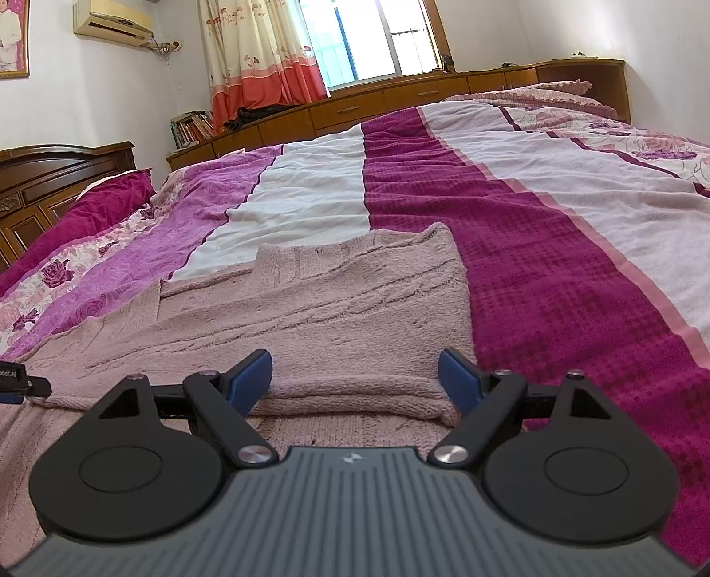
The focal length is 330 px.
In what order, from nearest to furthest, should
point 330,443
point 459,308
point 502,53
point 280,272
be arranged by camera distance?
point 330,443 < point 459,308 < point 280,272 < point 502,53

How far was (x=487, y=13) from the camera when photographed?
1.96 meters

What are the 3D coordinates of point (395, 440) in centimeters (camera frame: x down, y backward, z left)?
(6.4, -11.8, -1.6)

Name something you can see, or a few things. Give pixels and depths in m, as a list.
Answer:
- sweater [311,311]: 0.220 m
- striped quilt [533,249]: 0.220 m

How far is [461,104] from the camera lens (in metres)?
0.81

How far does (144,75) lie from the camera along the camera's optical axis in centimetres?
189.3

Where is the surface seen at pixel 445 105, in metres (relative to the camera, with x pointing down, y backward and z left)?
(-0.490, -0.829, -0.261)

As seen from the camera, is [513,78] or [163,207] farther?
[513,78]

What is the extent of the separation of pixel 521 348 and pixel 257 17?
9.475ft

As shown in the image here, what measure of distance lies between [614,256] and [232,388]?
0.780ft

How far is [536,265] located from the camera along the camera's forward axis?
0.20m

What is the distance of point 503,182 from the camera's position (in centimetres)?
37.0

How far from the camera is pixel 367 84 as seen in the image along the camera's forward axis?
2.29m

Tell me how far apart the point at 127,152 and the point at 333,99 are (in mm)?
1457

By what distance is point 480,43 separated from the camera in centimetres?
211.7

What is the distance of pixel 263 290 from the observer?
280 millimetres

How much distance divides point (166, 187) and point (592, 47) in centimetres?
258.3

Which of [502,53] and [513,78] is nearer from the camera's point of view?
[513,78]
